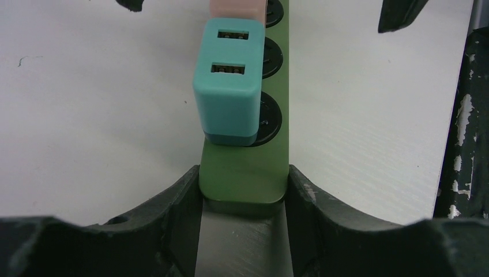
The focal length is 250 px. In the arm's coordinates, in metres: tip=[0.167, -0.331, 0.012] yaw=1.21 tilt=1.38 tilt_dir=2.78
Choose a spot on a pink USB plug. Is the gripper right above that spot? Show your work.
Pink USB plug: at (243, 12)
Where the gripper would land: (245, 170)
Gap right in the image ≈ 0.001 m
Gap up in the image ≈ 0.046 m
Image right, in the arm's axes = (cos(yaw), sin(yaw)) = (cos(1.21), sin(1.21)) = (0.353, 0.936)
Image up, in the arm's axes = (-sin(yaw), cos(yaw)) = (-0.936, 0.353)
Move = gap right * image right + gap up * image up = 0.001 * (0.353, 0.936) + 0.046 * (-0.936, 0.353) = (-0.043, 0.017) m
Goal = tip + move = (0.167, -0.331) + (-0.043, 0.017) = (0.124, -0.314) m
Length of the move = sqrt((-0.043)^2 + 0.017^2) = 0.046 m
Lined up (within 0.02 m)? 0.046 >= 0.02, so no
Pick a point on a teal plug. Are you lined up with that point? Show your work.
Teal plug: at (229, 60)
Where the gripper would land: (245, 170)
Gap right in the image ≈ -0.004 m
Gap up in the image ≈ 0.017 m
Image right, in the arm's axes = (cos(yaw), sin(yaw)) = (cos(1.21), sin(1.21)) = (0.353, 0.936)
Image up, in the arm's axes = (-sin(yaw), cos(yaw)) = (-0.936, 0.353)
Move = gap right * image right + gap up * image up = -0.004 * (0.353, 0.936) + 0.017 * (-0.936, 0.353) = (-0.017, 0.002) m
Goal = tip + move = (0.167, -0.331) + (-0.017, 0.002) = (0.150, -0.329) m
Length of the move = sqrt((-0.017)^2 + 0.002^2) = 0.017 m
Lined up (within 0.02 m)? 0.017 < 0.02, so yes
